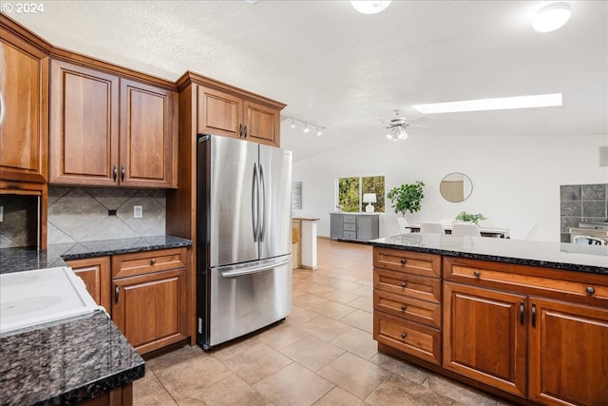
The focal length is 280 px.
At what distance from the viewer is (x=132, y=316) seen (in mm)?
2084

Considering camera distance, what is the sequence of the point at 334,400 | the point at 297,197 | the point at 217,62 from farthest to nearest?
the point at 297,197, the point at 217,62, the point at 334,400

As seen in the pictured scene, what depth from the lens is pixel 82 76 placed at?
6.75 ft

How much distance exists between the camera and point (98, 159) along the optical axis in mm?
2150

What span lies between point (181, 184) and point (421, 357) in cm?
233

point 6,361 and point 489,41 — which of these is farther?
point 489,41

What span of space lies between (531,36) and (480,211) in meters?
5.03

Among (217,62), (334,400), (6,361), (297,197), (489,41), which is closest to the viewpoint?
(6,361)

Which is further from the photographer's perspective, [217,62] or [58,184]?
[217,62]

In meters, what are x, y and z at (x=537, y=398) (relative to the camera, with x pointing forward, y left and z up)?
(1.59, -1.30, -1.09)

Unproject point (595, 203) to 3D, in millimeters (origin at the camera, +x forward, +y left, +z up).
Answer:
(5145, -5263, -17)

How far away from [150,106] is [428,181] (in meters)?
6.50

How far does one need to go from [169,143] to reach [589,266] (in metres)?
2.96

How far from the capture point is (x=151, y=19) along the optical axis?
2012 mm

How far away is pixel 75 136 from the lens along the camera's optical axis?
6.72 ft

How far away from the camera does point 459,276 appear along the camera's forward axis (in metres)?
1.86

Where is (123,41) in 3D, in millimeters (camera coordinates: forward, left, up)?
(2271, 1444, 1289)

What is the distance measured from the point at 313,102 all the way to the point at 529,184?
16.0 ft

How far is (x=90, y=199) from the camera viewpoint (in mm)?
2381

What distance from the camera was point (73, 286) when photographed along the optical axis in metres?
1.15

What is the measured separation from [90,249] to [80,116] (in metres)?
0.96

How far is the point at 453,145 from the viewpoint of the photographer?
265 inches

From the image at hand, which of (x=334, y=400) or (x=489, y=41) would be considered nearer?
(x=334, y=400)
